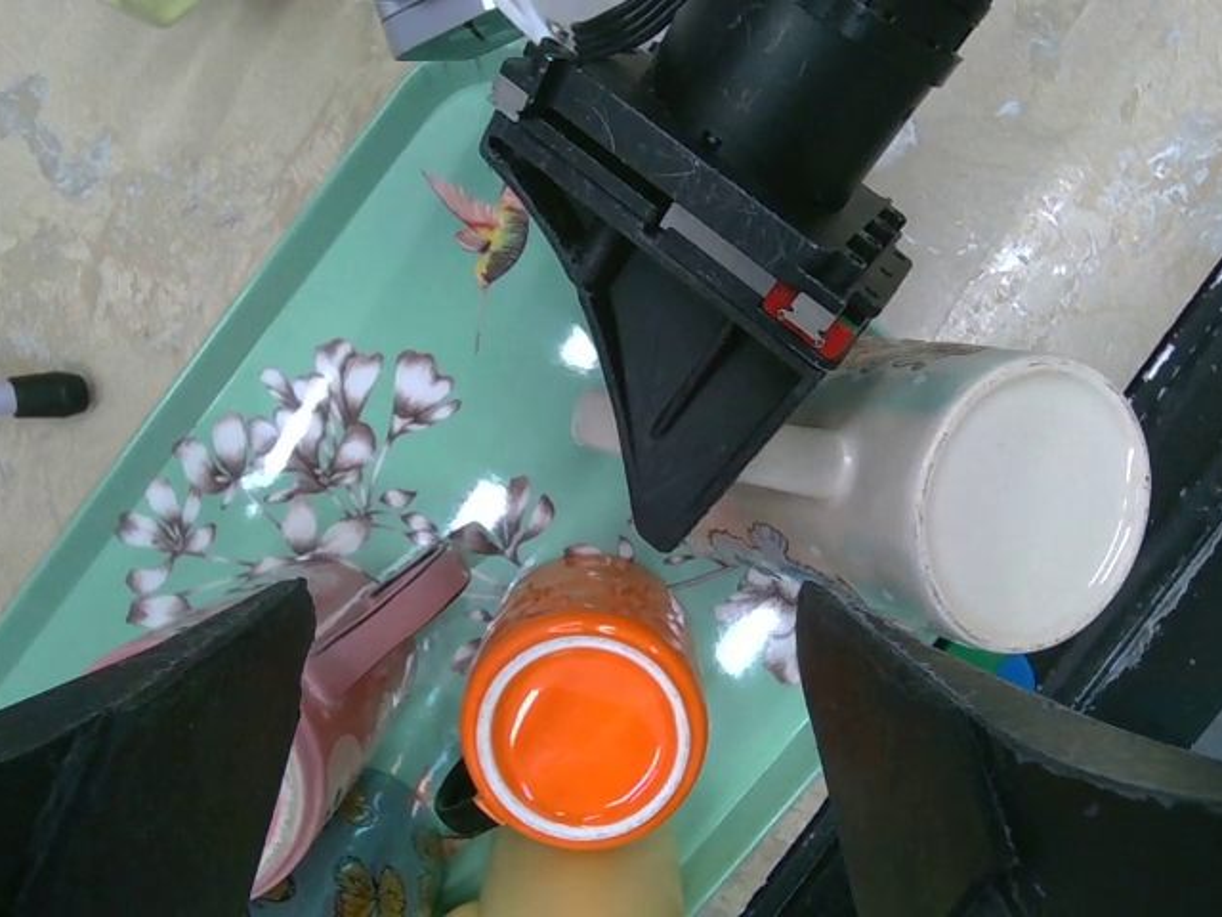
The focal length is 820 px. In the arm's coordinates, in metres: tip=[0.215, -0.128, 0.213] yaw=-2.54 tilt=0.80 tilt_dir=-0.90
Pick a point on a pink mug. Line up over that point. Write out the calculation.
Pink mug: at (356, 669)
Spot straight below the gripper: (603, 502)
Error right in the image ≈ -0.076 m
Error up in the image ≈ -0.047 m
Image right, in the arm's axes = (cos(yaw), sin(yaw)) = (cos(-2.54), sin(-2.54)) = (-0.824, -0.566)
Image up, in the arm's axes = (-sin(yaw), cos(yaw)) = (0.566, -0.824)
Move = error right × image right + error up × image up = -0.076 × (-0.824, -0.566) + (-0.047) × (0.566, -0.824) = (0.036, 0.082) m
New position = tip + move = (0.215, -0.128) + (0.036, 0.082) = (0.251, -0.046) m
Distance to move = √(0.036² + 0.082²) = 0.090 m
Lined up already (within 0.02 m)? 0.090 ≥ 0.02, so no
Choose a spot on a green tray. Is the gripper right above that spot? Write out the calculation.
Green tray: at (350, 319)
Spot straight below the gripper: (603, 502)
Error right in the image ≈ -0.107 m
Error up in the image ≈ 0.075 m
Image right, in the arm's axes = (cos(yaw), sin(yaw)) = (cos(-2.54), sin(-2.54)) = (-0.824, -0.566)
Image up, in the arm's axes = (-sin(yaw), cos(yaw)) = (0.566, -0.824)
Move = error right × image right + error up × image up = -0.107 × (-0.824, -0.566) + 0.075 × (0.566, -0.824) = (0.131, -0.001) m
New position = tip + move = (0.215, -0.128) + (0.131, -0.001) = (0.346, -0.129) m
Distance to move = √(0.131² + (-0.001)²) = 0.131 m
Lined up (within 0.02 m)? 0.131 ≥ 0.02, so no
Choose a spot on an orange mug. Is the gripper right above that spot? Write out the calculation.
Orange mug: at (575, 772)
Spot straight below the gripper: (603, 502)
Error right in the image ≈ -0.005 m
Error up in the image ≈ -0.081 m
Image right, in the arm's axes = (cos(yaw), sin(yaw)) = (cos(-2.54), sin(-2.54)) = (-0.824, -0.566)
Image up, in the arm's axes = (-sin(yaw), cos(yaw)) = (0.566, -0.824)
Move = error right × image right + error up × image up = -0.005 × (-0.824, -0.566) + (-0.081) × (0.566, -0.824) = (-0.042, 0.070) m
New position = tip + move = (0.215, -0.128) + (-0.042, 0.070) = (0.173, -0.058) m
Distance to move = √((-0.042)² + 0.070²) = 0.082 m
Lined up (within 0.02 m)? 0.082 ≥ 0.02, so no
